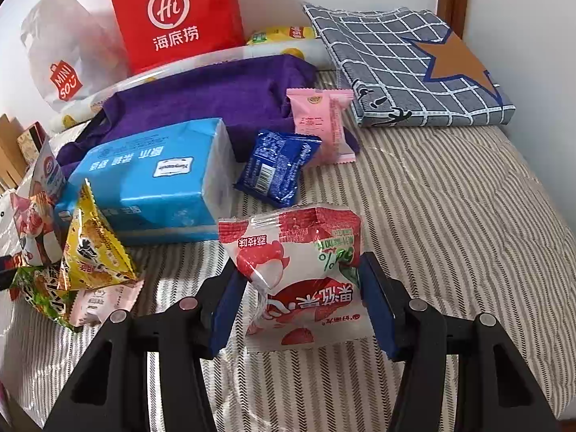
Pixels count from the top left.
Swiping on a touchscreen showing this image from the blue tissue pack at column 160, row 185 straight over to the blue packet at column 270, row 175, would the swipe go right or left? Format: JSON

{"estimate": "right"}

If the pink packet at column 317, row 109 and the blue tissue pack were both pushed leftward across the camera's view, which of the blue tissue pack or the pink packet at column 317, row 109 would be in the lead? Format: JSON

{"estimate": "the blue tissue pack"}

